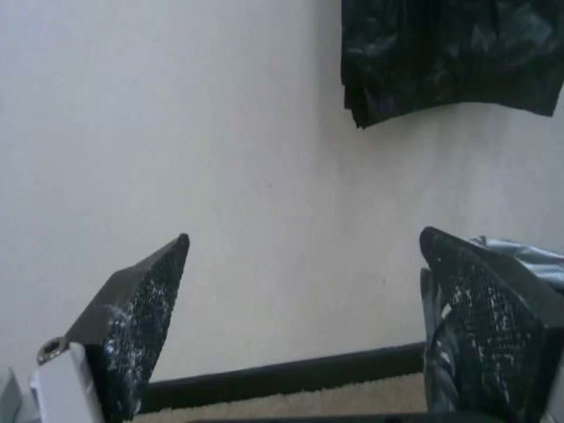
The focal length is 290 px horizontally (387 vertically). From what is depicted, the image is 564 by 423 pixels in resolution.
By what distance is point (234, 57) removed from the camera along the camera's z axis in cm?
40.2

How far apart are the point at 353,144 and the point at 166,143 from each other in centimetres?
28.8

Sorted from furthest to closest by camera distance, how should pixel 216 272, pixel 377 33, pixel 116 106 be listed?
1. pixel 216 272
2. pixel 116 106
3. pixel 377 33

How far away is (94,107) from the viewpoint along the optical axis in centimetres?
40.8

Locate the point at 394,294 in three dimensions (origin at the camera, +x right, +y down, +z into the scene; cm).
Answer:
(21.1, 11.5, 53.9)

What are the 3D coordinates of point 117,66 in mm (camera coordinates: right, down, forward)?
(-228, -153, 394)

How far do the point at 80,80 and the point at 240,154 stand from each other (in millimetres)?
233

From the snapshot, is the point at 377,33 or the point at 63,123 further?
the point at 63,123

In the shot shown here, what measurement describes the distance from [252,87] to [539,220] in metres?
0.536

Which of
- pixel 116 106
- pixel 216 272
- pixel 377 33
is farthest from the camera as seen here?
pixel 216 272

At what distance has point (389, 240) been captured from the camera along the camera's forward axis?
0.508m

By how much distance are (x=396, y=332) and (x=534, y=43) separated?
403mm

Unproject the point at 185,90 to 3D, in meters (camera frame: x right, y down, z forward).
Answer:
(-0.138, -0.132, 0.410)

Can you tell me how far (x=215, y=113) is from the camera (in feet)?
1.386

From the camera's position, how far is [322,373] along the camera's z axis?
0.567 meters

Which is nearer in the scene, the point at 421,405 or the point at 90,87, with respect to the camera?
the point at 90,87

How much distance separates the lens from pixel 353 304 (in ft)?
1.767

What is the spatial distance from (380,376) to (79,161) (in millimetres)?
607

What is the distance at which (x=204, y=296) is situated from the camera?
0.511 m

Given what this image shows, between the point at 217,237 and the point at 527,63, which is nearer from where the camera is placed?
the point at 527,63

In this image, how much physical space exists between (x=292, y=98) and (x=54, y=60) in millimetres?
327

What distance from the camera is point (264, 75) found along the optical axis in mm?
412

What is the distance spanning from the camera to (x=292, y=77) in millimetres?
416
